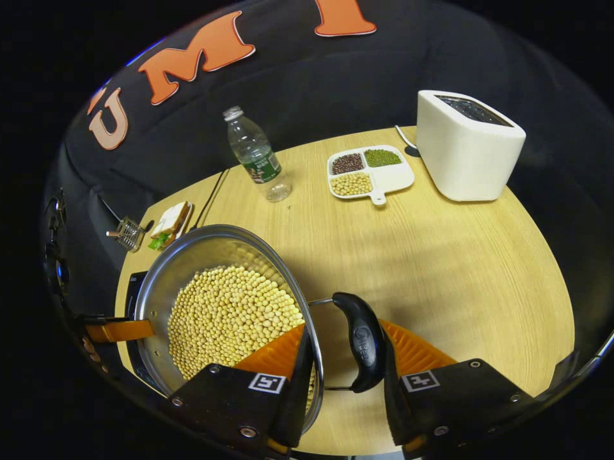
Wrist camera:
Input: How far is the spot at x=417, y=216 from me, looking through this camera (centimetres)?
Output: 28 centimetres from the camera.
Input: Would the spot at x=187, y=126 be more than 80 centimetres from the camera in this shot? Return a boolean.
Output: False
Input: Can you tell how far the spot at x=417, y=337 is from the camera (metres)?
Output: Somewhere near 0.09 metres.
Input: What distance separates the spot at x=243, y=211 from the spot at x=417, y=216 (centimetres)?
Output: Close to 33 centimetres.
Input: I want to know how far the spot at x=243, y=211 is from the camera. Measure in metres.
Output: That's 0.42 metres.
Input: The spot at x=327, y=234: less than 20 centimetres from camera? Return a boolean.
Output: False
